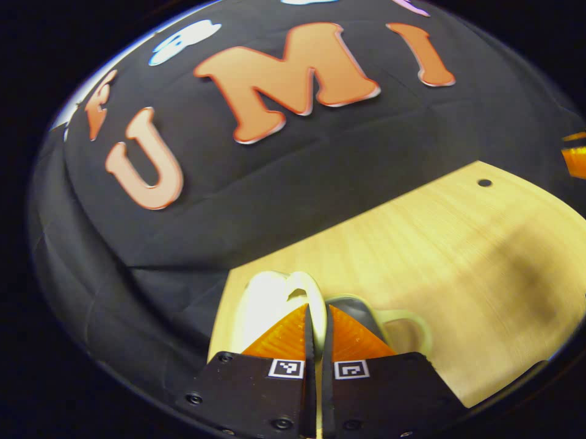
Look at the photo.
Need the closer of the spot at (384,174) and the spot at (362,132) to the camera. the spot at (362,132)
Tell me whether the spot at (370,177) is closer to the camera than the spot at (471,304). no
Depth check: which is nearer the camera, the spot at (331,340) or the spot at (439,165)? the spot at (331,340)
